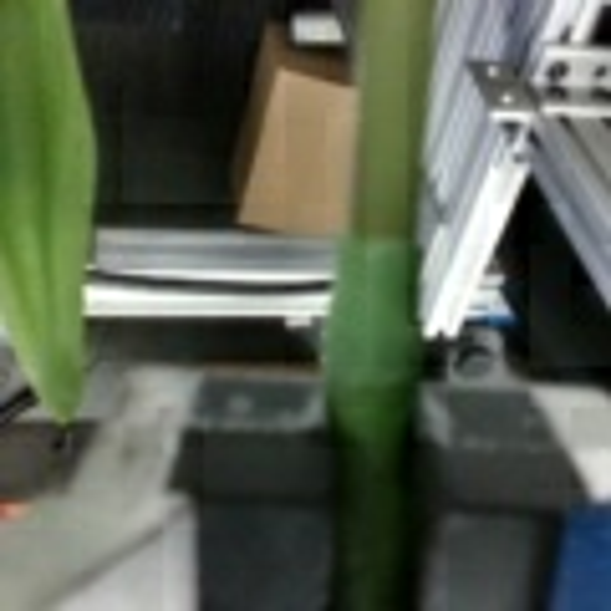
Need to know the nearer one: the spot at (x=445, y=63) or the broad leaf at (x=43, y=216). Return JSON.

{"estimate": "broad leaf at (x=43, y=216)"}

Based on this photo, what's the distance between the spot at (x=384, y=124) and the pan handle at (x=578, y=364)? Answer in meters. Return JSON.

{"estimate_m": null}

